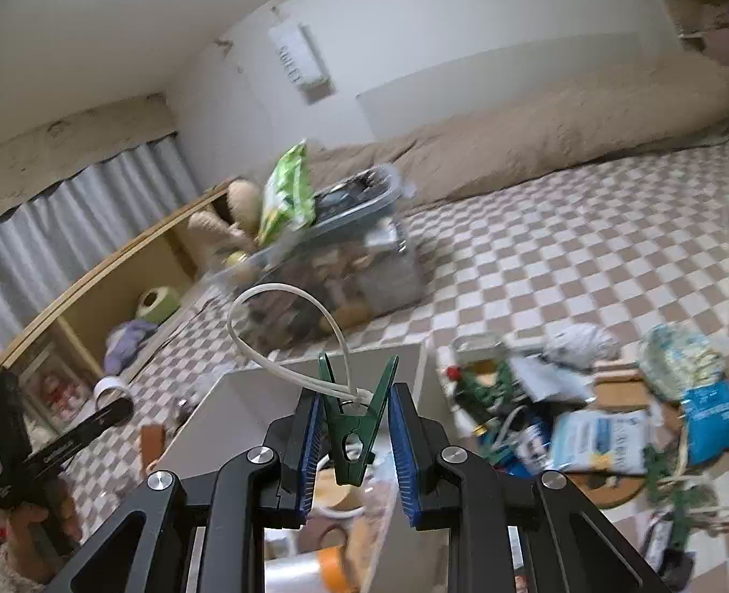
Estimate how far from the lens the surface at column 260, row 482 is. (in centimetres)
6.9
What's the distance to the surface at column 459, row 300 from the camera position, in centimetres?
51.3
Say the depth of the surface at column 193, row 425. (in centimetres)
32.2
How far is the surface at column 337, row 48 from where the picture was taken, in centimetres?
99.5
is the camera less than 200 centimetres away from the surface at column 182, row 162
Yes.
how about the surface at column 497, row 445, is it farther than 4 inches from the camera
Yes.
